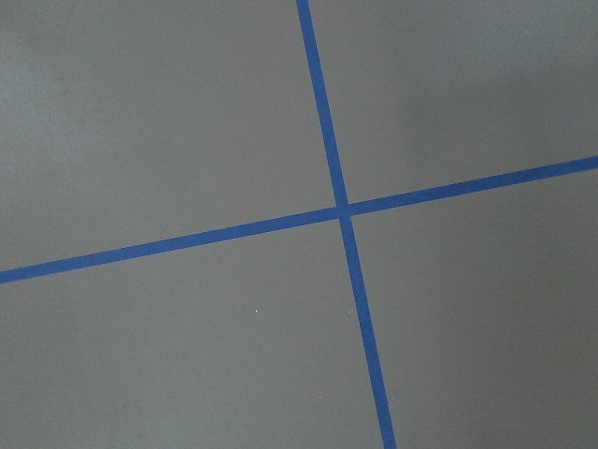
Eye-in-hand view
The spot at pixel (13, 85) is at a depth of 37.5 centimetres.
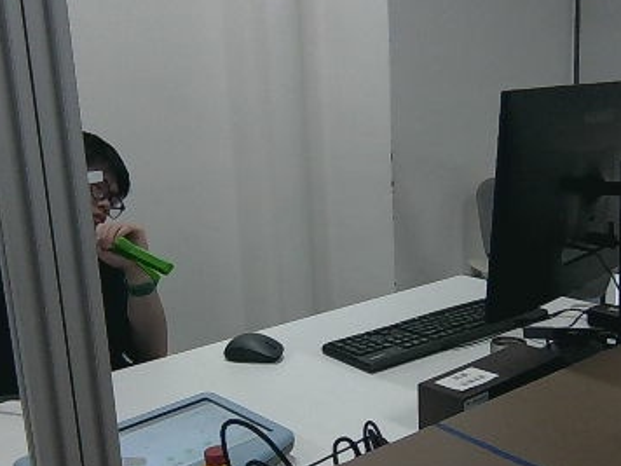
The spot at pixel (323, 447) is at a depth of 106.0 centimetres.
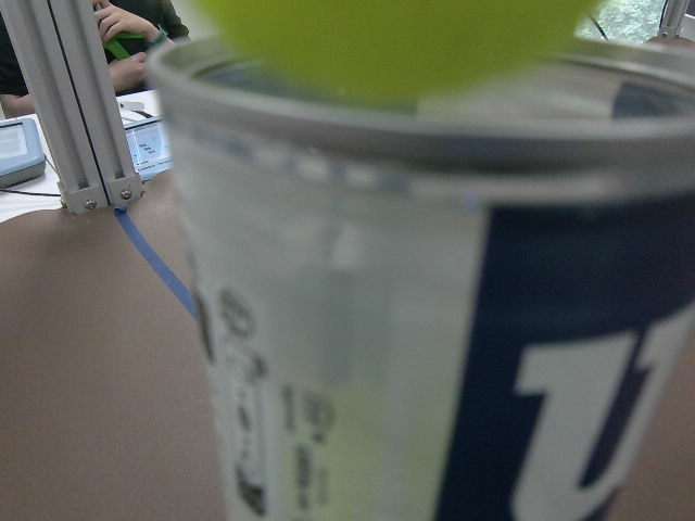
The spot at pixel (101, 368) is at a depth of 31.4 centimetres.
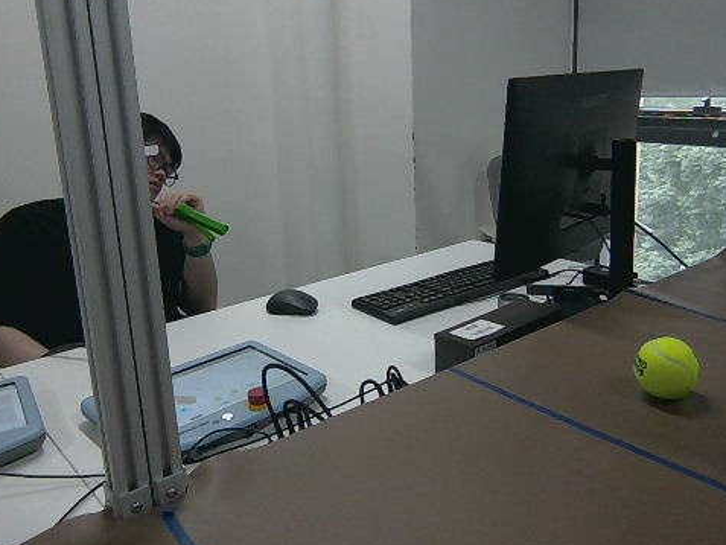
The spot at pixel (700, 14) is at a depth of 257.4 centimetres.
